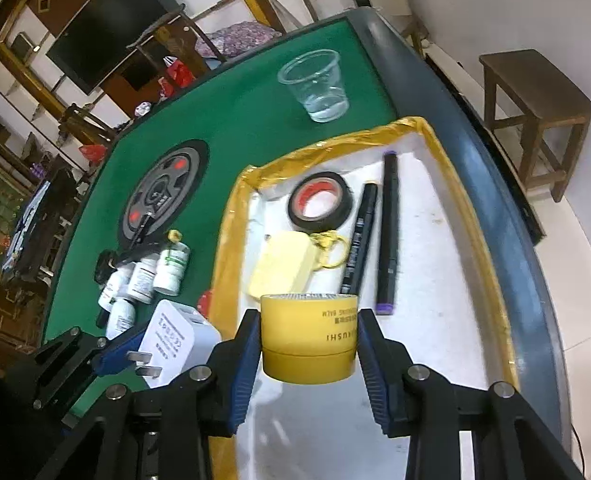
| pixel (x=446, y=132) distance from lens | 24.6 cm |
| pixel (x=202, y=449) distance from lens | 5.1 cm |
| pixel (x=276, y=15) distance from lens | 169.2 cm |
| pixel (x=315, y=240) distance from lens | 24.3 cm |
